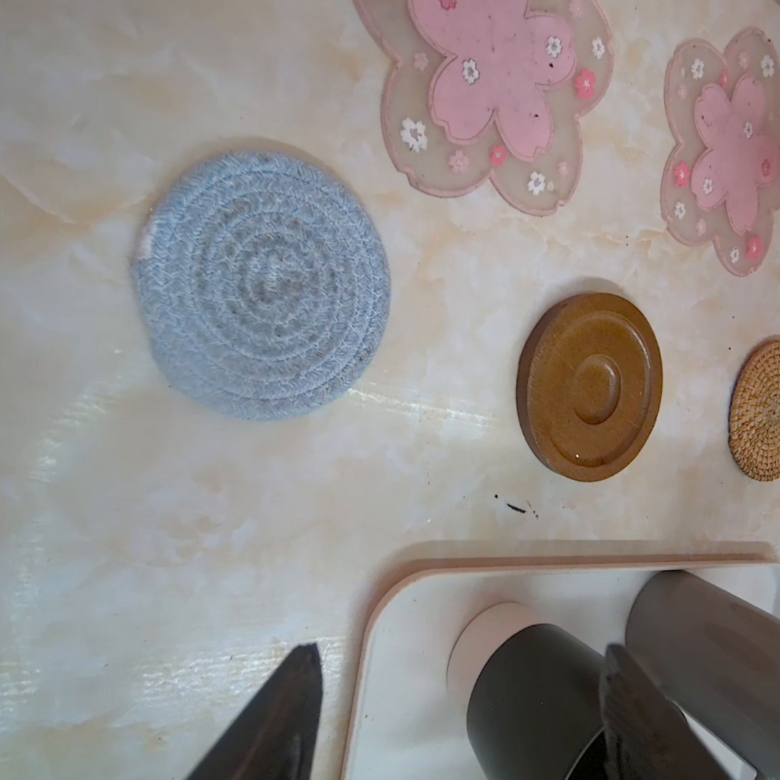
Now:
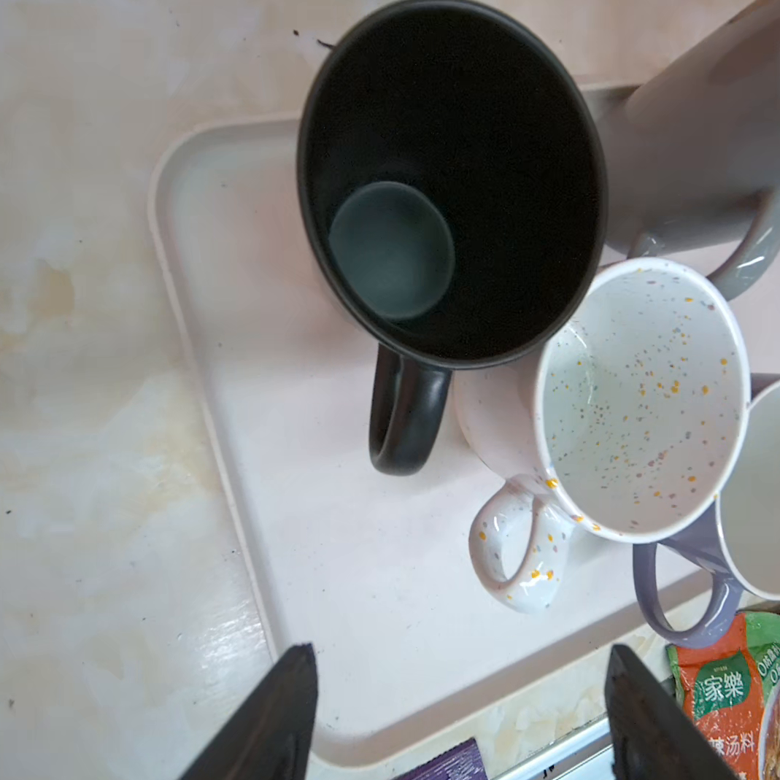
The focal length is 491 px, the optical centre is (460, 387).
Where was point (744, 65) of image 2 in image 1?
[772, 697]
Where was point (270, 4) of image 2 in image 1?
[489, 476]
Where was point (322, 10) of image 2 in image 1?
[517, 483]
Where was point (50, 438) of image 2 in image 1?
hidden
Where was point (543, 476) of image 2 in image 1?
out of view
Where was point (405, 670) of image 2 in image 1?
out of view
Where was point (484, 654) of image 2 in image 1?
out of view
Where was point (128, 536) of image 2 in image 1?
out of view
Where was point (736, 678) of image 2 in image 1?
out of view
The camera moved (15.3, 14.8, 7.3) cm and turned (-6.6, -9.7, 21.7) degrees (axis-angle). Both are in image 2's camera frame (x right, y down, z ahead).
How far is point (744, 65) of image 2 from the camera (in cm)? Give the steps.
In image 1: (772, 697)
Lens distortion: small, but non-square pixels can throw off triangulation
Depth: about 16.6 cm
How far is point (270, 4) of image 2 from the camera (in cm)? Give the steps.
In image 1: (489, 476)
Lens distortion: small, but non-square pixels can throw off triangulation
Depth: about 20.6 cm
